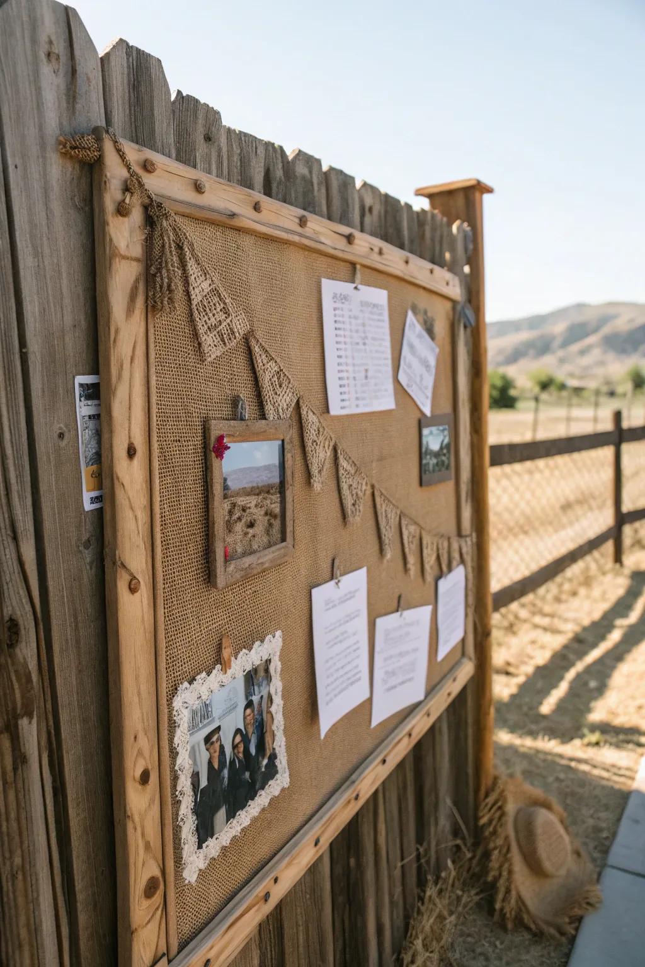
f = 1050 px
- Which of the two, the straw hat or the white paper note at [341, 645], is bigger when measured along its longest axis? Tell me briefly.
- The straw hat, at its longest.
- how far apart the framed photograph at [229, 750] and the brown wooden frame photo at [216, 499]
Tell me briefly.
- Around 34 centimeters.
- Which of these is closer to the viewer: the framed photograph at [229, 750] or the straw hat? Tell me briefly.
- The framed photograph is closer to the camera.
- depth of the brown wooden frame photo at [216, 499]
Tell me briefly.
- 134 centimeters from the camera.
- Please report the distance between the lens and the white paper note at [341, 645]. Tell me briefly.
- About 172 centimeters.
